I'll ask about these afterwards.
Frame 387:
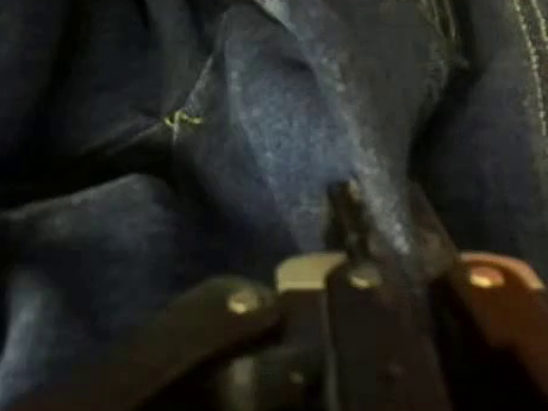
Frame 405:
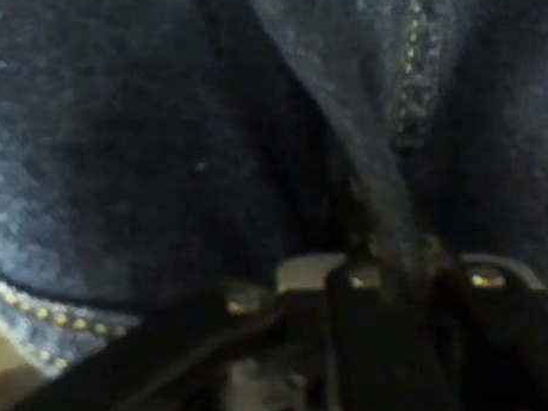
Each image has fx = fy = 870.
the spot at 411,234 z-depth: 145 millimeters
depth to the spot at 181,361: 108 millimeters
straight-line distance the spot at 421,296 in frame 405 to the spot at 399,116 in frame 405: 49 millimeters
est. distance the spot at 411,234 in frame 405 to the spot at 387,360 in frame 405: 46 millimeters
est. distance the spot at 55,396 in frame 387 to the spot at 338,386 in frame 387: 32 millimeters
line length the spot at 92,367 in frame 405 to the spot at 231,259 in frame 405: 59 millimeters
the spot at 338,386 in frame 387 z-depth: 99 millimeters
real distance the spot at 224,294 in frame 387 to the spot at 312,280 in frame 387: 19 millimeters
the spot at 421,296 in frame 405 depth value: 131 millimeters
